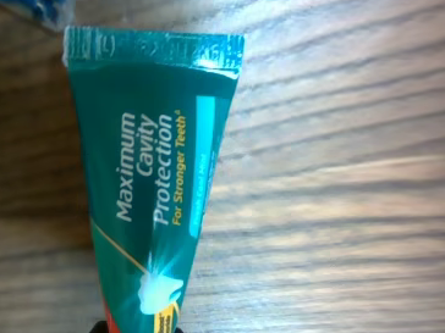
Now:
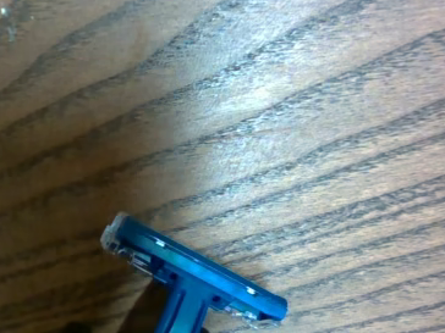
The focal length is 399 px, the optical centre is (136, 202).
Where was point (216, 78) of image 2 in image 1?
out of view
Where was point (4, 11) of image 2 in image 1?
out of view
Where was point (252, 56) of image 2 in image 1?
out of view
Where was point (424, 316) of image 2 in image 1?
[350, 74]
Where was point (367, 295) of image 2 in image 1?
[292, 49]
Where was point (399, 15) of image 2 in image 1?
out of view
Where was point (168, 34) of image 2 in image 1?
out of view
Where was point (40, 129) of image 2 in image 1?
out of view
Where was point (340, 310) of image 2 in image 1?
[264, 64]
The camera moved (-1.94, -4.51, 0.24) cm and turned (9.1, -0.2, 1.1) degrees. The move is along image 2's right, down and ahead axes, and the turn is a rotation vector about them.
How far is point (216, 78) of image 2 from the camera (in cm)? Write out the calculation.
In image 1: out of view, so can't triangulate
Depth ~ 8.8 cm
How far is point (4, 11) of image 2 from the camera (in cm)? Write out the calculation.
In image 1: out of view, so can't triangulate
Depth ~ 8.6 cm
